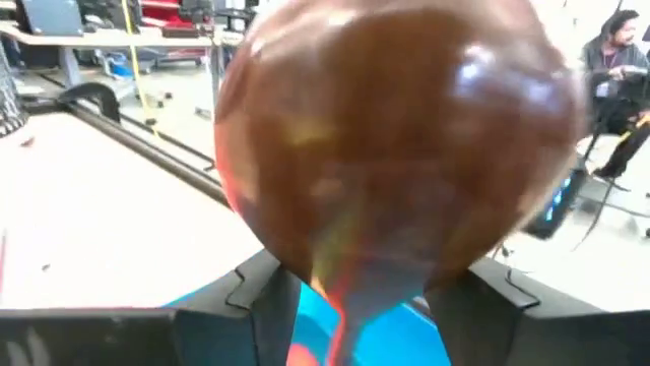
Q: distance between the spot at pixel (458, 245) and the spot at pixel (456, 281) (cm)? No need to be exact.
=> 2
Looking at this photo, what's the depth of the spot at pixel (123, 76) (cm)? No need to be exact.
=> 352
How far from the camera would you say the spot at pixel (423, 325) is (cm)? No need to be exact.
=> 20
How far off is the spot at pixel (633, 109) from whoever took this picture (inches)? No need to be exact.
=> 75
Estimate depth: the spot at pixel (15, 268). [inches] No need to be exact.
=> 10
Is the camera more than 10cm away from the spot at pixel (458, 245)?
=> no
